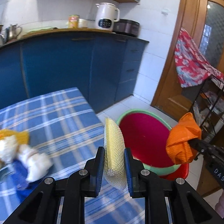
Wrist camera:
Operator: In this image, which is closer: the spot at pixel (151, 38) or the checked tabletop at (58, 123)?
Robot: the checked tabletop at (58, 123)
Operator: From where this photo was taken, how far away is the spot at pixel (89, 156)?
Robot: about 0.232 m
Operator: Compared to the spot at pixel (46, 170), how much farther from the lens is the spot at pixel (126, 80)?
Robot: about 1.113 m
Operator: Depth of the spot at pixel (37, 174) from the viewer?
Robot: about 0.145 m
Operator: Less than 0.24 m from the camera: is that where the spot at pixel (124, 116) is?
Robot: no
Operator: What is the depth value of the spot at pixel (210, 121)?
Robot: about 0.820 m
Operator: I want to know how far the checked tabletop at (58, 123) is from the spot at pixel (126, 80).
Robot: about 1.107 m
